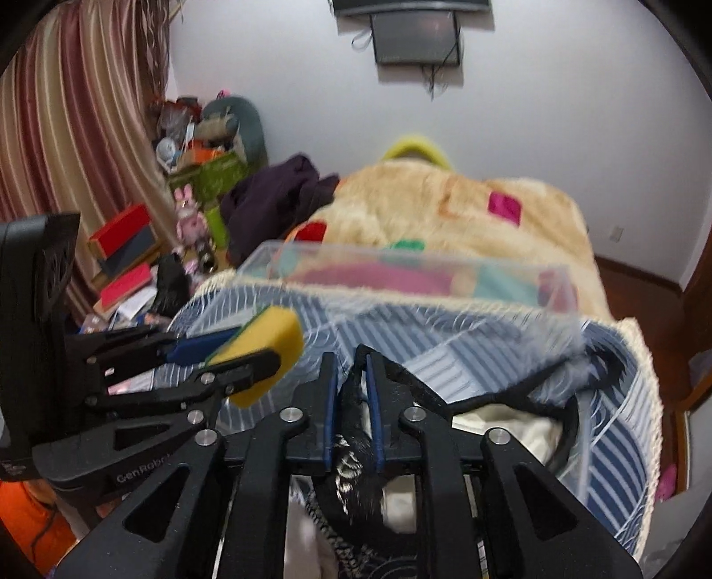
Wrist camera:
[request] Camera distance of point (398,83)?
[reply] Approx. 1.039 meters.
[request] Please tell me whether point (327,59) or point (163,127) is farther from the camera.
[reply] Point (163,127).
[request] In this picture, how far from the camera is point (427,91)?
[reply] Approx. 1.021 meters.
